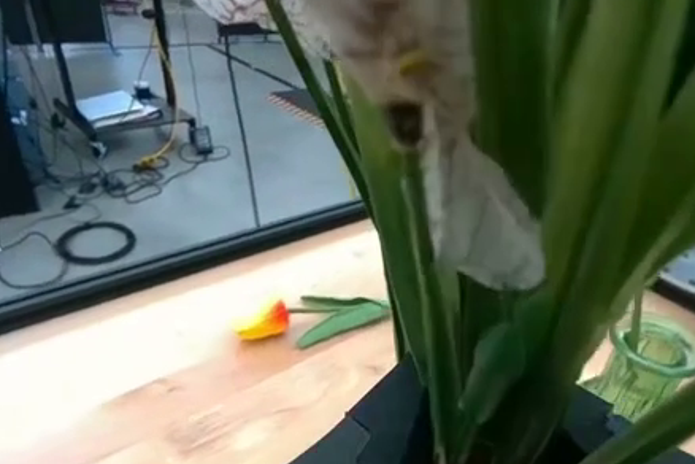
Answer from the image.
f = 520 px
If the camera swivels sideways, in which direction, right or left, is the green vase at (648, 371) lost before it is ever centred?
Left.
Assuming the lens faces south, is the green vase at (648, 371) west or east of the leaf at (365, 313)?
West.
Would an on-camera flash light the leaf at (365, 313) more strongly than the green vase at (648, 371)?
No.
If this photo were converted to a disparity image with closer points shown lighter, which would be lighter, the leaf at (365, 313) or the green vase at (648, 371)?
The green vase.
